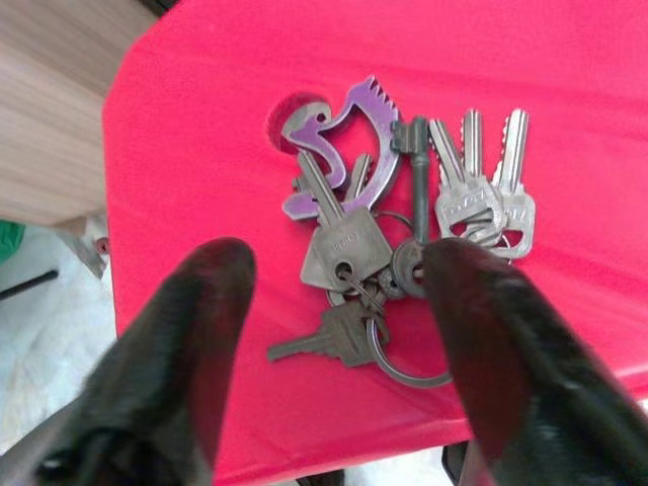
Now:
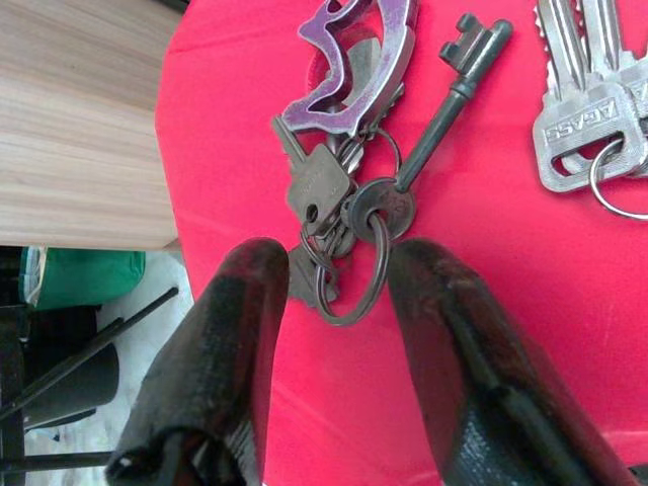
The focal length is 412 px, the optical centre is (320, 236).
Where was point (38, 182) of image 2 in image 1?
out of view
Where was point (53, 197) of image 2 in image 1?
out of view
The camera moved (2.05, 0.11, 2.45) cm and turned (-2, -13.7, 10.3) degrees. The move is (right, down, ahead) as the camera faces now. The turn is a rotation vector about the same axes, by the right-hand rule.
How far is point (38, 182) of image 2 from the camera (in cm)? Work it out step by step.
In image 1: out of view, so can't triangulate
Estimated depth ≈ 61.1 cm
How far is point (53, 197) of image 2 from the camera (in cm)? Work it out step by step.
In image 1: out of view, so can't triangulate
Estimated depth ≈ 66.8 cm
